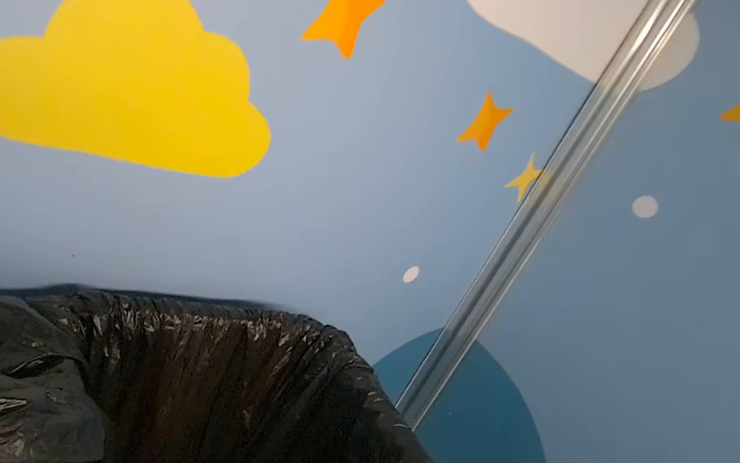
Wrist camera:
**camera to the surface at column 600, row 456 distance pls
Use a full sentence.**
From the viewpoint of this photo, the surface at column 600, row 456 is 76.0cm away.

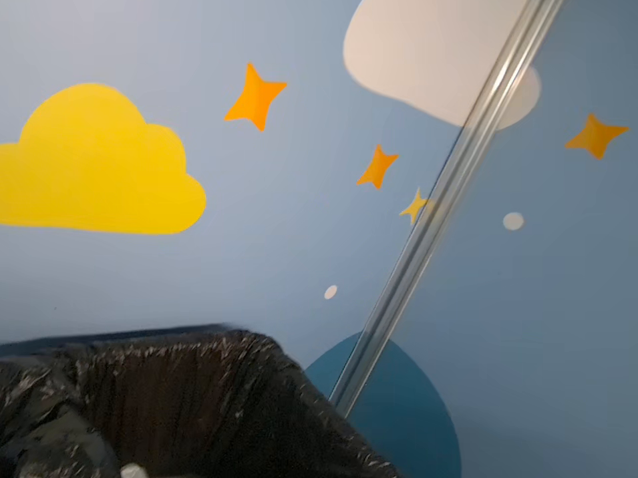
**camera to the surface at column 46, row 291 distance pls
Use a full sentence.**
From the viewpoint of this photo, the surface at column 46, row 291 is 38.1cm away.

